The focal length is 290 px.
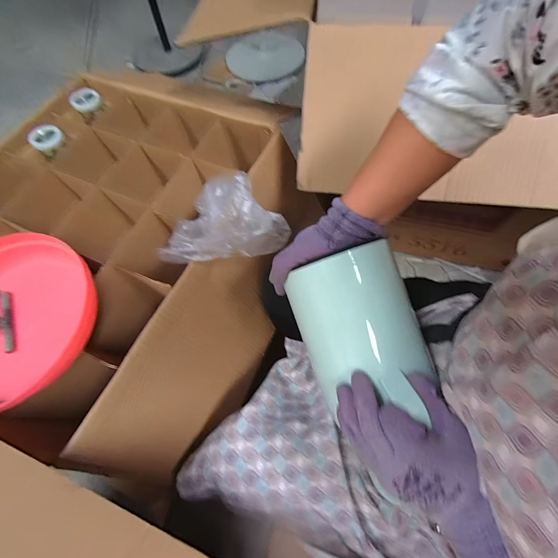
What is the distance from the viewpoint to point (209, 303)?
1.490 feet

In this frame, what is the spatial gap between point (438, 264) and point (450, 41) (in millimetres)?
817

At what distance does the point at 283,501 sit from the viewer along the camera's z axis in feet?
1.104

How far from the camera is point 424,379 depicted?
0.926ft

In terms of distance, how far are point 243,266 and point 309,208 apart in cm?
31.4

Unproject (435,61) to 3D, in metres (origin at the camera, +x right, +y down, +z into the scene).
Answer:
(0.127, -0.176, 0.233)

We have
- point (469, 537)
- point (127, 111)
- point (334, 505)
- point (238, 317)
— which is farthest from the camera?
point (127, 111)

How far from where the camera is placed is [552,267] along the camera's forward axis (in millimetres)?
187

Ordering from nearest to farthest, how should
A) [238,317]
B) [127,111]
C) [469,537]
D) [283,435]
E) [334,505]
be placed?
1. [469,537]
2. [334,505]
3. [283,435]
4. [238,317]
5. [127,111]

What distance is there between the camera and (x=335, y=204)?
0.308m

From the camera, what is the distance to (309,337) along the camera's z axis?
1.176 ft

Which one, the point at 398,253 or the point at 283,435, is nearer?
the point at 283,435

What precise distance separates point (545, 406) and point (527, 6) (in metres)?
0.249

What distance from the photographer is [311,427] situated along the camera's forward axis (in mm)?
391

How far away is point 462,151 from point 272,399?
14.97 inches

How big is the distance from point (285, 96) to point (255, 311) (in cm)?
120.7

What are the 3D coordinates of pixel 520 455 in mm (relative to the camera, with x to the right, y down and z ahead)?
(145, 106, 173)

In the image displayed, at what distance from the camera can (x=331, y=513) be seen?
326mm

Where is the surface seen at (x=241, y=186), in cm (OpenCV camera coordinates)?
(-6.2, -15.1, 47.1)

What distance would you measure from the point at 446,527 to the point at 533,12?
370 mm

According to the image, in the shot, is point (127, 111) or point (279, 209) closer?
point (279, 209)

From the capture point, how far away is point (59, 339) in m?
0.393

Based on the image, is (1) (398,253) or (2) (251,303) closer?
(2) (251,303)
